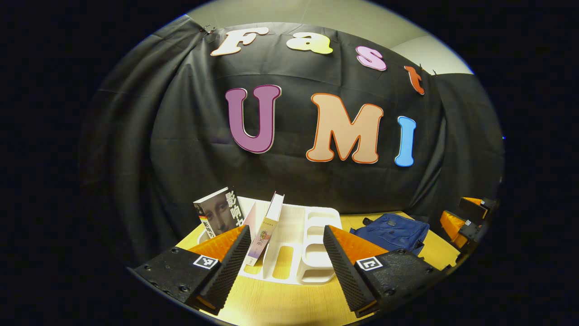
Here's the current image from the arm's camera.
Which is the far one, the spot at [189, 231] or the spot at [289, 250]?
the spot at [189, 231]
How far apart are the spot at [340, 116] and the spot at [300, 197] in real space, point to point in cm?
~44.3 cm
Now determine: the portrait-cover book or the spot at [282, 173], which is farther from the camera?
the spot at [282, 173]
